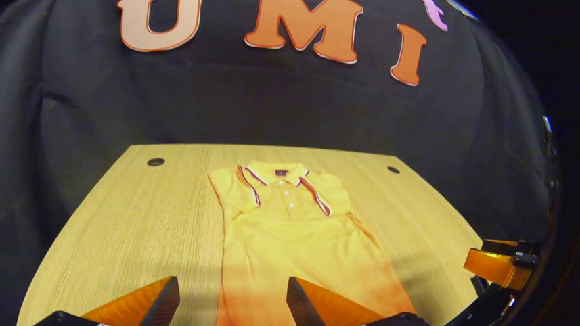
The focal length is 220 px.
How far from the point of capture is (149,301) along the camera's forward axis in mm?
76

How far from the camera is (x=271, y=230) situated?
0.320m

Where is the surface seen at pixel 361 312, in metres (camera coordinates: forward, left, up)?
(0.089, -0.047, -0.088)

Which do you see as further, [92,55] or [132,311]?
[92,55]

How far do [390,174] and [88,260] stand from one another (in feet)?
2.523

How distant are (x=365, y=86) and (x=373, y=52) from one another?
0.139 m

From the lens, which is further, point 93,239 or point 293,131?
point 293,131

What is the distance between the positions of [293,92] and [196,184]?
0.420 meters

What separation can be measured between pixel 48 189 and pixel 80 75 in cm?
42.0

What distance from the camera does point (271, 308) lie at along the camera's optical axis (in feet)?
0.635

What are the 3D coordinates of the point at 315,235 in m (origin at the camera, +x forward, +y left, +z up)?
(0.329, -0.045, -0.129)

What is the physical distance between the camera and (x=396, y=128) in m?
0.732

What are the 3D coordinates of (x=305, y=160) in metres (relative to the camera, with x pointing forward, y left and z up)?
(0.618, -0.045, 0.008)

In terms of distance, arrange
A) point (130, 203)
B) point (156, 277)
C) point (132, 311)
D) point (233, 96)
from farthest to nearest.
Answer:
point (233, 96) → point (130, 203) → point (156, 277) → point (132, 311)

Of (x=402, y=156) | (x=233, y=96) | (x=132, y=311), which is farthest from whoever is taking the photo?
(x=402, y=156)

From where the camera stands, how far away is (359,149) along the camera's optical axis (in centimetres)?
76.3

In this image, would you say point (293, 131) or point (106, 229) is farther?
point (293, 131)

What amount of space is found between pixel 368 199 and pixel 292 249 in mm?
250

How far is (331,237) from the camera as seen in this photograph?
0.332 meters

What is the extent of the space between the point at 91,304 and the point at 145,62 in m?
0.642

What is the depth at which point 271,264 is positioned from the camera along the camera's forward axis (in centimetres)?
25.8

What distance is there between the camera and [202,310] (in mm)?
171

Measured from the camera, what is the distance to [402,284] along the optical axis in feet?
0.814
